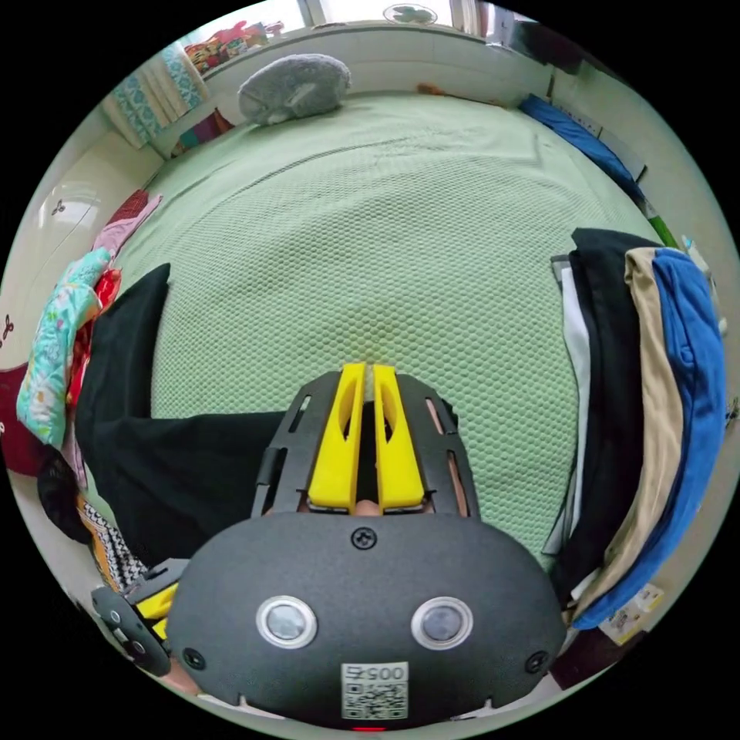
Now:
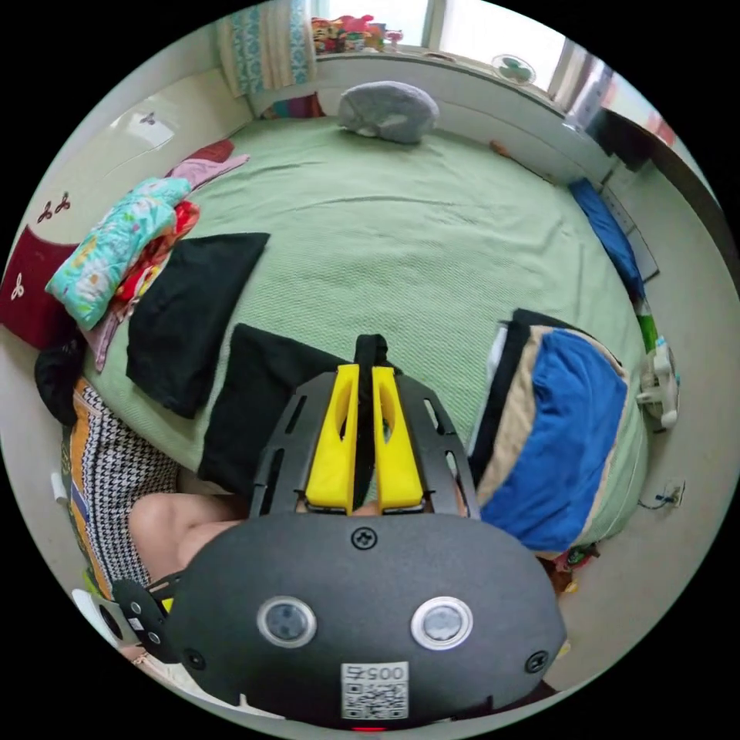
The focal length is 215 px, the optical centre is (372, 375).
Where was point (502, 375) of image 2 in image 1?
[607, 356]
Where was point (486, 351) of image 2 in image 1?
[557, 317]
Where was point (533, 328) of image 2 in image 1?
[631, 254]
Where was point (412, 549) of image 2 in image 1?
on the gripper
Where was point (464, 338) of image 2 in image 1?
[517, 306]
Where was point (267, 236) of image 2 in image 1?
[168, 267]
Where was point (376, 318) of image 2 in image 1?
[346, 323]
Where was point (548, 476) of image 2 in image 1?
out of view
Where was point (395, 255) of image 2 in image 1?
[345, 210]
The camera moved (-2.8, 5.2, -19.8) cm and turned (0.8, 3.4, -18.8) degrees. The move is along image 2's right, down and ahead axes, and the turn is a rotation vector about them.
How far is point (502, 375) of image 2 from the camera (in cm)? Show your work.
In image 1: (607, 356)
Lens distortion: too large to triangulate
Depth by eye ≈ 33.0 cm
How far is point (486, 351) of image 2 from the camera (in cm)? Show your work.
In image 1: (557, 317)
Lens distortion: too large to triangulate
Depth by eye ≈ 38.5 cm
